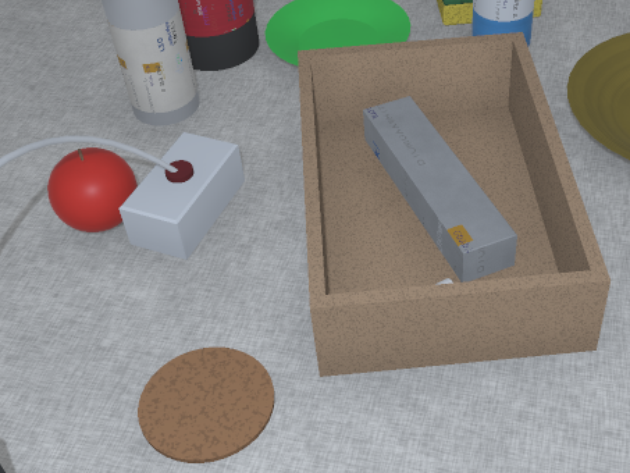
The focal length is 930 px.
Q1. Is the coaster at pixel 206,405 nearer to the camera than the plate at pixel 335,22, or the other way round?
A. the coaster
B. the plate
A1. A

Q2. Is pixel 102,394 nearer to the camera than pixel 301,53, or the other way round?
A. pixel 301,53
B. pixel 102,394
A2. B

Q3. Is pixel 29,96 nearer to the camera than pixel 401,251, or the other way round?
A. pixel 29,96
B. pixel 401,251
A3. B

Q4. Is pixel 335,142 nearer to the camera than pixel 0,455, or the other way round?
A. pixel 335,142
B. pixel 0,455
A4. B

Q5. Depth estimate for the box at pixel 440,189, please.
A. 8cm
B. 17cm
C. 35cm
D. 73cm
A5. D

Q6. What depth does the camera see pixel 146,49 at?
A. 83cm
B. 9cm
C. 39cm
D. 18cm
A6. A

Q7. dist pixel 301,53 to the coaster at pixel 206,405?
A. 33cm
B. 69cm
C. 305cm
D. 145cm
A7. A

